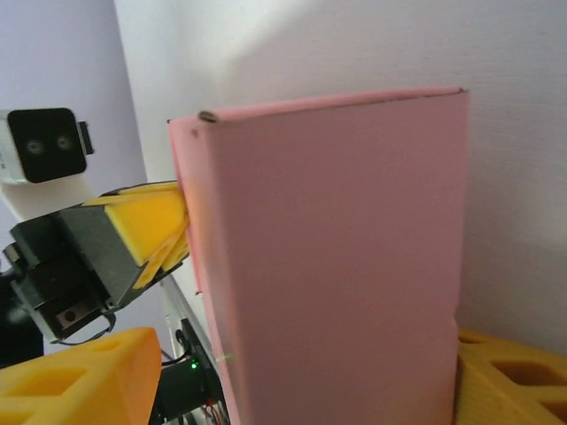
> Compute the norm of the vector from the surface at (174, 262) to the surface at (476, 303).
About 12.8 centimetres.
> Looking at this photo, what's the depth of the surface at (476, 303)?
About 8.8 centimetres.
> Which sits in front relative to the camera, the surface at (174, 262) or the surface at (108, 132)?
The surface at (174, 262).
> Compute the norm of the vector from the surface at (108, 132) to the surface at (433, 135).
About 58.3 centimetres.
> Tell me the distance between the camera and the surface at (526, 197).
About 7.2 centimetres.
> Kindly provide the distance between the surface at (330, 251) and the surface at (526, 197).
About 4.7 centimetres.
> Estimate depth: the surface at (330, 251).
About 5.7 centimetres.
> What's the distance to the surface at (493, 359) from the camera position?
About 7.1 centimetres.
